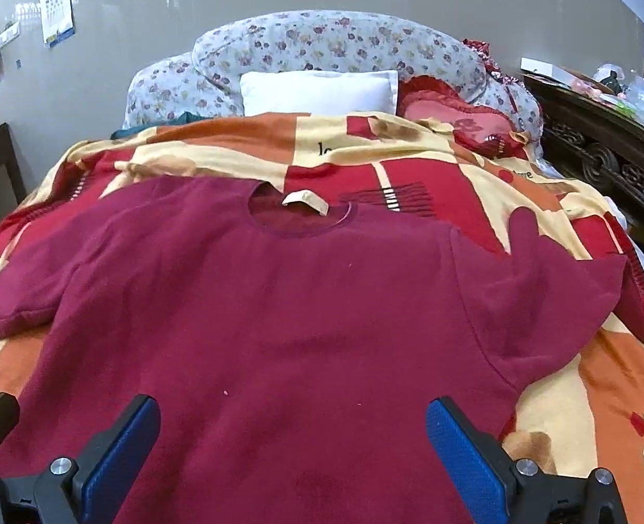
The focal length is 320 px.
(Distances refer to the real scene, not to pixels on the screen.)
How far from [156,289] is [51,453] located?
0.15 metres

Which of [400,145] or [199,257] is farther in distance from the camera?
[400,145]

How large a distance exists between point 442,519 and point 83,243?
14.11 inches

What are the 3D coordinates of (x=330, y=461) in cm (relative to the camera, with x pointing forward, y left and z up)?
(15.0, -0.6, -10.8)

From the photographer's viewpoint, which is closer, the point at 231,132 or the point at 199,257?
the point at 199,257

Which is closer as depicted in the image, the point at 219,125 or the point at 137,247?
the point at 137,247

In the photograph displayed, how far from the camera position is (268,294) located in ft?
0.75

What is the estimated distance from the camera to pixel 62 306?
190 mm

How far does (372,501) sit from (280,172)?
389 millimetres

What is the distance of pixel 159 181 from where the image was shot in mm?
313

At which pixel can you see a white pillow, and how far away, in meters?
(318, 90), 0.713 meters

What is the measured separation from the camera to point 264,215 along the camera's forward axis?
0.968 ft

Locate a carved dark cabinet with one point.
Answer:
[632,174]

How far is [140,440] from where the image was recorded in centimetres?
7.8

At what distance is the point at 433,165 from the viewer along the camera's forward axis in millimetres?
422

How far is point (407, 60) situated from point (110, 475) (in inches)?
39.15

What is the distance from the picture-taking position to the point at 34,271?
0.720 ft

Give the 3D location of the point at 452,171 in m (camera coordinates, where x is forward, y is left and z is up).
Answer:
(0.413, -0.184, 0.130)

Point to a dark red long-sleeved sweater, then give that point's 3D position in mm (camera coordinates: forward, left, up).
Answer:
(279,341), at (206, 28, -53)

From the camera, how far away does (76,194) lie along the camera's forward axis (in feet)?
1.34

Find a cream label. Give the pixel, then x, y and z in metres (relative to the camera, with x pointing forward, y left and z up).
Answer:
[307,198], at (0.327, 0.015, 0.065)
